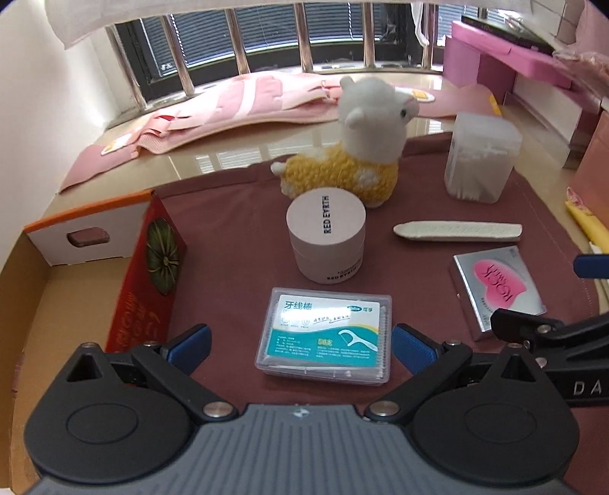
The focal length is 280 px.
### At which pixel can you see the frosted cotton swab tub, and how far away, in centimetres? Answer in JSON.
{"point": [480, 155], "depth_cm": 20.8}

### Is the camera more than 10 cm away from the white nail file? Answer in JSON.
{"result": true}

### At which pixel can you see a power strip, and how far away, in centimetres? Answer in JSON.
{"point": null, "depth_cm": null}

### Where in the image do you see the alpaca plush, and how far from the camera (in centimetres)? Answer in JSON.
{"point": [354, 151], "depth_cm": 21.2}

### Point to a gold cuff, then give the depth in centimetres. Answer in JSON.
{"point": null, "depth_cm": null}

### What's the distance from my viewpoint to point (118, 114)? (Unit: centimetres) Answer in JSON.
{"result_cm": 59.9}

